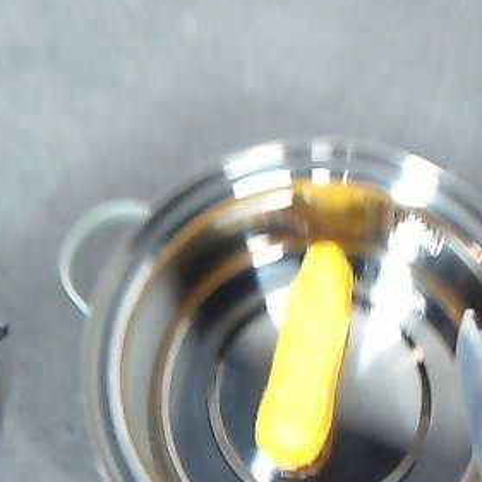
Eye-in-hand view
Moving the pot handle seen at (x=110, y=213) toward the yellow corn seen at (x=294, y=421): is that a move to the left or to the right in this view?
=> right
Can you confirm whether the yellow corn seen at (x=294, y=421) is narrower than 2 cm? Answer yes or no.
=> no
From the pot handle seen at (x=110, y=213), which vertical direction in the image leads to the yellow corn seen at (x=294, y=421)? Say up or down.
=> down
